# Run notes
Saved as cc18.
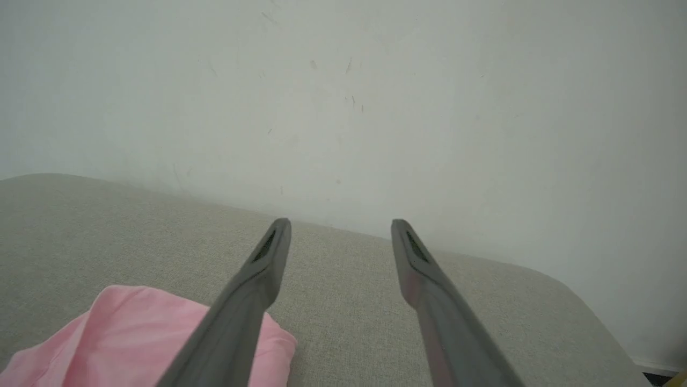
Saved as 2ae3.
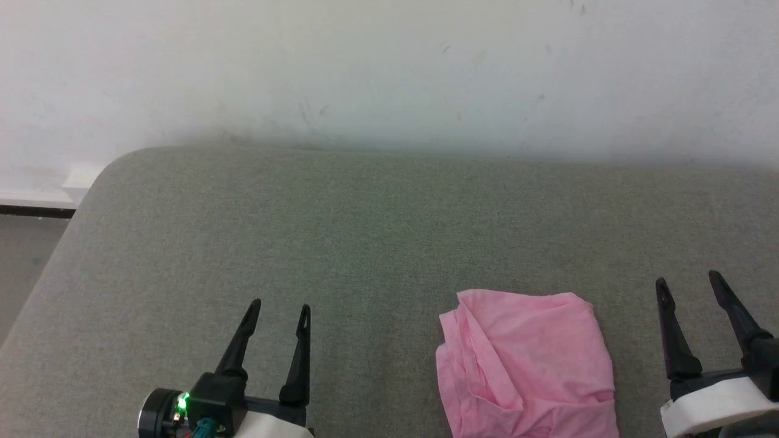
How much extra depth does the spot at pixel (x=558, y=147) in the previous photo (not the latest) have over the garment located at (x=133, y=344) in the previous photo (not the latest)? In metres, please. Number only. 0.252
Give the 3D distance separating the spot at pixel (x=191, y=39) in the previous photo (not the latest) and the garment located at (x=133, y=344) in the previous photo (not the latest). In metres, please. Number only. 0.514
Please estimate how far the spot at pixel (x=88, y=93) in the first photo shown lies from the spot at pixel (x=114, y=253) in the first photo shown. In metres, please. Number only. 0.499
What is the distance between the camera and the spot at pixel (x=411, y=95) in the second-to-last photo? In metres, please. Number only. 0.459
